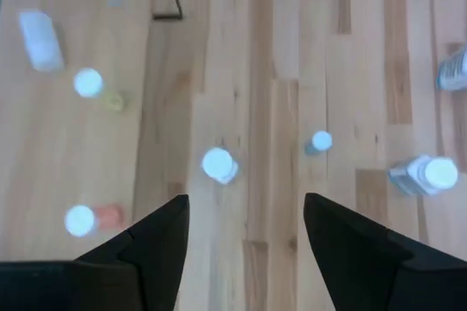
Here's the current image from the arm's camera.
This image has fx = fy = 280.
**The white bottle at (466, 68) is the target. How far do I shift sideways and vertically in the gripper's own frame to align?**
The in-plane displacement from the gripper axis to the white bottle at (466, 68) amounts to 327 mm to the right and 42 mm up.

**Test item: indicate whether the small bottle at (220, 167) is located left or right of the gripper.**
Left!

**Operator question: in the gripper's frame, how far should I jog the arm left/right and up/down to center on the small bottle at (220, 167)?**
To line the gripper up with the small bottle at (220, 167) in its own frame, it should move 11 mm to the left and 79 mm down.

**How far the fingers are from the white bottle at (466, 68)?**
I estimate 450 mm.

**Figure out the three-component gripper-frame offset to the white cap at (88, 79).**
134 mm to the left, 36 mm up and 173 mm forward to reach the white cap at (88, 79).

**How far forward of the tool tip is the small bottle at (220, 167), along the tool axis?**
242 mm.

